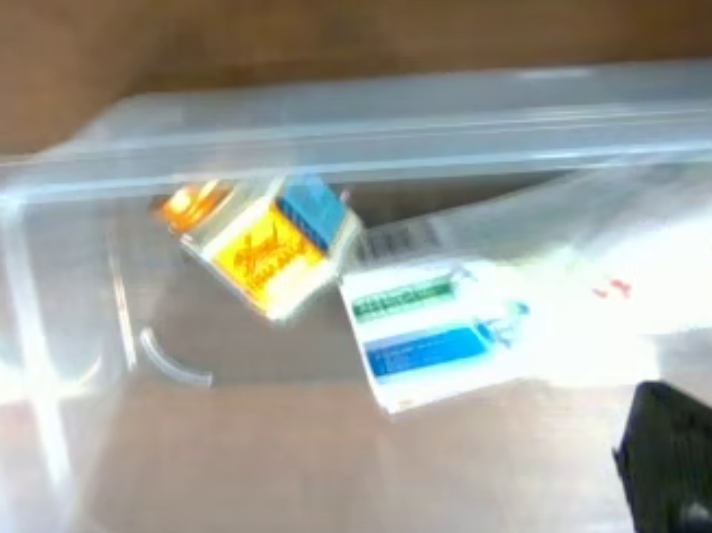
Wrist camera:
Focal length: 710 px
How far from the tips of my gripper is the small bottle near column 269, row 228? A rough figure will do. Reply in plain English. Straight-line range from the fingertips to the small bottle near column 269, row 228: 9 cm.
